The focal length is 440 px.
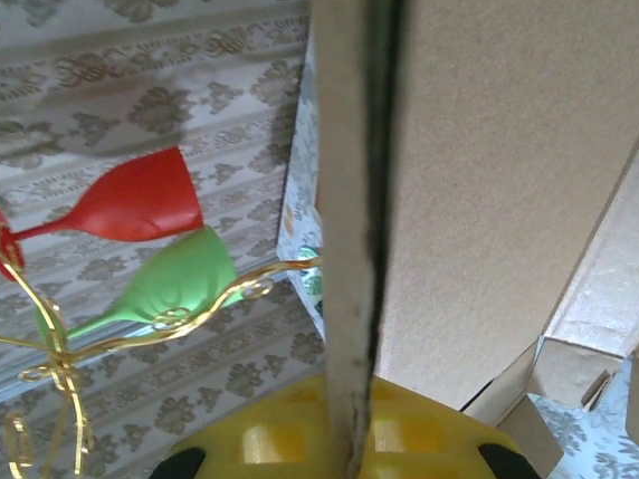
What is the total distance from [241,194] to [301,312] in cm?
34.0

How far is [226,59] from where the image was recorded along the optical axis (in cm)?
44.8

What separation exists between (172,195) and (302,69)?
8.94 inches

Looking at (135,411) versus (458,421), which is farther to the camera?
(135,411)

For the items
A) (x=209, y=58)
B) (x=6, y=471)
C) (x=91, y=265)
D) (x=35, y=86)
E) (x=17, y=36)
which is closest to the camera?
(x=17, y=36)

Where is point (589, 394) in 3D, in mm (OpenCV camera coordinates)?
(184, 106, 290)

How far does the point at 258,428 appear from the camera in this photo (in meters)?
0.07

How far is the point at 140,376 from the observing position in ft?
2.70

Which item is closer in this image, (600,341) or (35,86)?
(600,341)

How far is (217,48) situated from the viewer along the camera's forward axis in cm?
43.3

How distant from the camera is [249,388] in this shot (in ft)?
2.76

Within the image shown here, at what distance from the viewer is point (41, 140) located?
0.43 m

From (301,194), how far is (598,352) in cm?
44.8

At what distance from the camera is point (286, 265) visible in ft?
1.36

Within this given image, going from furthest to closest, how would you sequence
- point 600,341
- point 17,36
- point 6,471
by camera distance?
point 6,471 → point 17,36 → point 600,341

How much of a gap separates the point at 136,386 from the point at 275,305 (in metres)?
0.30

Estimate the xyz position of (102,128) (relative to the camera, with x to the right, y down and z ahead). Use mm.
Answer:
(-222, -113, 449)

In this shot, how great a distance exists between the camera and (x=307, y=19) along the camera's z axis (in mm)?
454

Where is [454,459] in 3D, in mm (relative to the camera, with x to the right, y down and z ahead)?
(19, 31, 60)

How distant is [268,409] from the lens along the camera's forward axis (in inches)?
2.97

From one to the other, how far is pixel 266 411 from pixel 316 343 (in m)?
0.84

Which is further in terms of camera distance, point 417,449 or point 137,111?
point 137,111

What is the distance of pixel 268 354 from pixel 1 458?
18.13 inches
